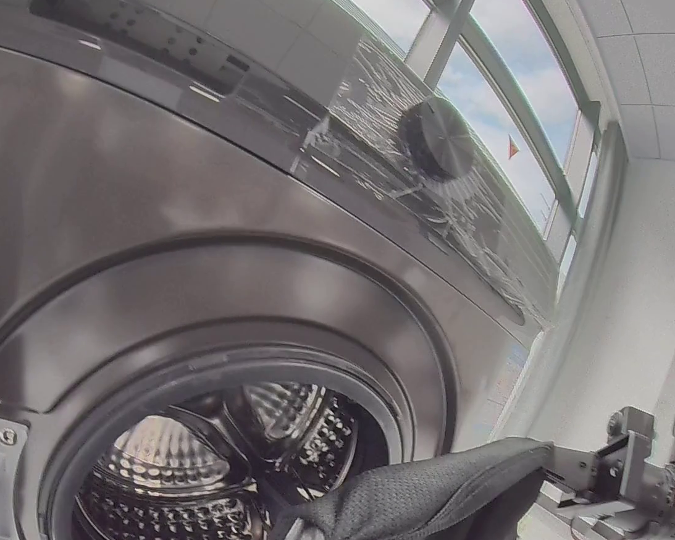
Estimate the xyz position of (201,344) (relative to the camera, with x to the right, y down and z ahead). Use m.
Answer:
(-0.077, 0.040, 0.169)

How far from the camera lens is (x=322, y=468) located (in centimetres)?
50.6

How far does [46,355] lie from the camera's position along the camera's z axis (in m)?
0.12

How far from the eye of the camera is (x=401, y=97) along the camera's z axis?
0.681 feet

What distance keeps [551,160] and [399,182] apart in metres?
2.16

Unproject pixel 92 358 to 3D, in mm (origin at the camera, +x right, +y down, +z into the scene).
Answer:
(-130, 41, 138)

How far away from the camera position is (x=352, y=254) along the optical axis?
8.11 inches

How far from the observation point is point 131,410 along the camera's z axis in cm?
14.3

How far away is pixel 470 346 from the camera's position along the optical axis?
11.43 inches

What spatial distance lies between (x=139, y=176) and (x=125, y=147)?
16 millimetres

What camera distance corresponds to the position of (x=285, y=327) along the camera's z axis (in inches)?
7.78

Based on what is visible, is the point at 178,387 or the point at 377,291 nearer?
the point at 178,387

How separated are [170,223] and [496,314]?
0.959ft

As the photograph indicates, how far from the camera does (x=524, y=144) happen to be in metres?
1.67

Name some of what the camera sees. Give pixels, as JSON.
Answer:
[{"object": "garment", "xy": [435, 500]}]

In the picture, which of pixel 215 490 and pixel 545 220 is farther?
pixel 545 220

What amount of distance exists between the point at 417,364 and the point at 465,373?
0.07 metres
